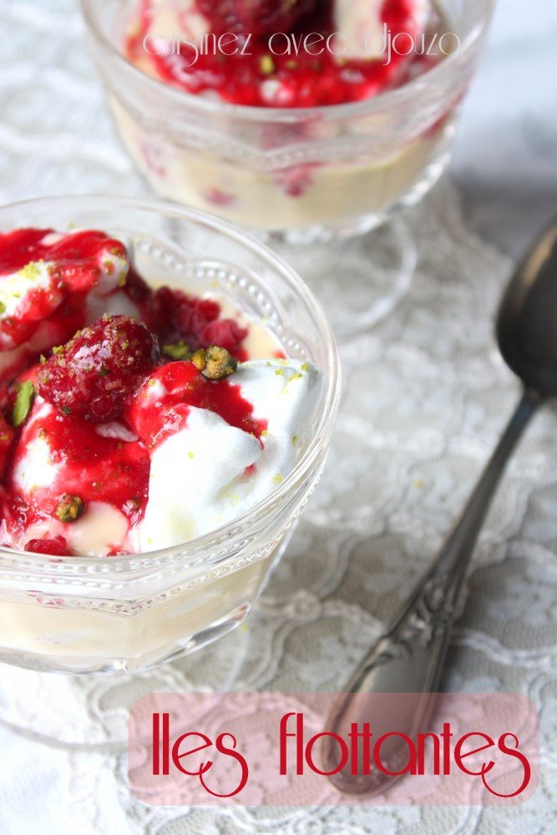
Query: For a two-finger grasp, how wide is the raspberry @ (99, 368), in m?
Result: I'd say 0.016 m.
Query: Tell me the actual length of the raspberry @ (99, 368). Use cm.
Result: Looks like 2.3 cm.
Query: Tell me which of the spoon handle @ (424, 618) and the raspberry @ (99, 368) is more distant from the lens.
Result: The spoon handle lies farther out.
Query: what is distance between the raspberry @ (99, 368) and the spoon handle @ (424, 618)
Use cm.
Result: Around 10.5 cm, point to point.
